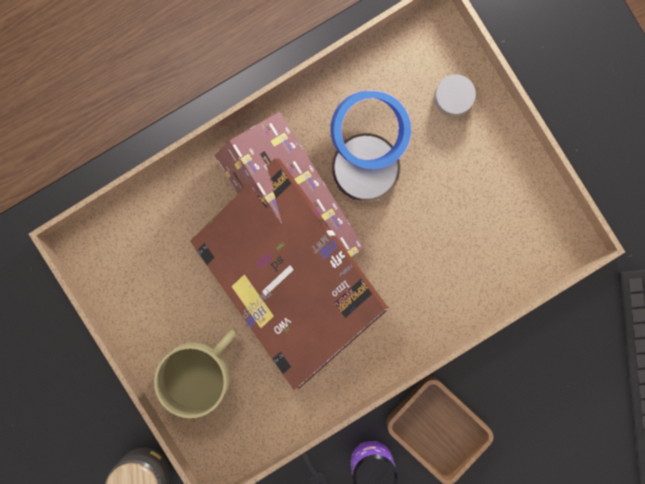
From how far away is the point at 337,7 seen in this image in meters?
2.79

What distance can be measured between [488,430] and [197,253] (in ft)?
1.39

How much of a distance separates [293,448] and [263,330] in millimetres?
164

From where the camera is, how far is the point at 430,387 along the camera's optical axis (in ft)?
6.65

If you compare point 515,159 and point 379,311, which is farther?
point 515,159

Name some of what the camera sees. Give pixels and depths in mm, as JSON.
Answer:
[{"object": "can", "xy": [372, 465], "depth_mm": 1895}]

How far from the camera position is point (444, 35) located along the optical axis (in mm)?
2025

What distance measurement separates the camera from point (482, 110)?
2.02 meters

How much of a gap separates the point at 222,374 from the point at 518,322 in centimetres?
37.7

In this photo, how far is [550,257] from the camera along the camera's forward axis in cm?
202.6

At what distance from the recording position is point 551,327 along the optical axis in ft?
6.66

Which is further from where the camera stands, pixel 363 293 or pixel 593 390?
pixel 593 390

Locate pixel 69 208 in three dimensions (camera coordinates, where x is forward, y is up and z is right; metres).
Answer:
(1.954, 0.040, -0.305)

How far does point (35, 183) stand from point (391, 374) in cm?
100.0

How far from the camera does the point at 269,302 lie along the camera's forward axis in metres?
1.94

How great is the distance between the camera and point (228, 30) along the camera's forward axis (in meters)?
2.79

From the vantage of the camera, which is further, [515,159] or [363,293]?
[515,159]

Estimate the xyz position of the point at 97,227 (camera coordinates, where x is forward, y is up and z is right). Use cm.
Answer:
(202.6, 1.9, -28.2)
